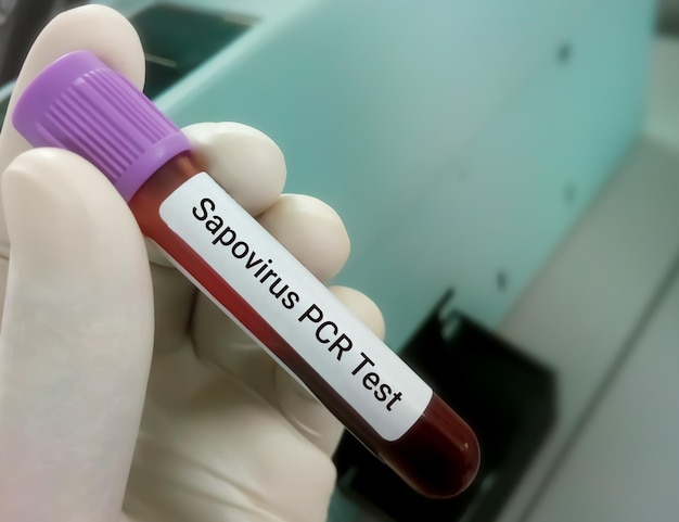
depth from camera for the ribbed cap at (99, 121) Approximately 129 mm.
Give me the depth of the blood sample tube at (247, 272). 133 mm from the camera.
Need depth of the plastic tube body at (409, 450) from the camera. I'd say 141 mm.
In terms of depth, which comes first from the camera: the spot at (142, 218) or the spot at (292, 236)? The spot at (142, 218) is closest.
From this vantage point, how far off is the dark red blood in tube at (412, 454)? That's 142 mm.
